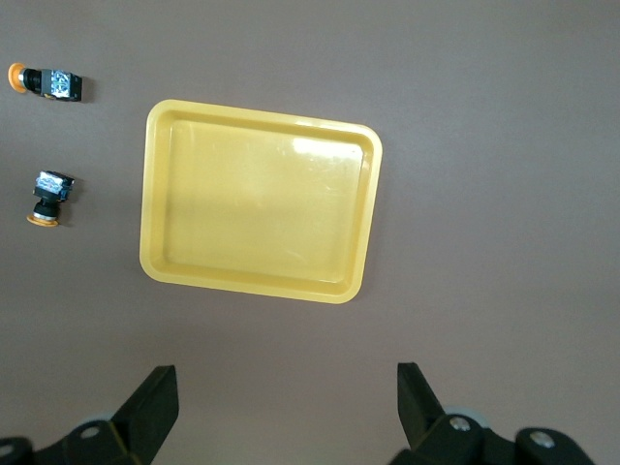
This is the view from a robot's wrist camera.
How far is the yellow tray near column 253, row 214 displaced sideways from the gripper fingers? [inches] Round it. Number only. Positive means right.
-3
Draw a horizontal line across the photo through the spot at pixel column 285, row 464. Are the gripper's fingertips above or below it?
above
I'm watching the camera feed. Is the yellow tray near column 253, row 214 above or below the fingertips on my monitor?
above
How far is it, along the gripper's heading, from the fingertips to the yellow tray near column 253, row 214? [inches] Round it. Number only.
16
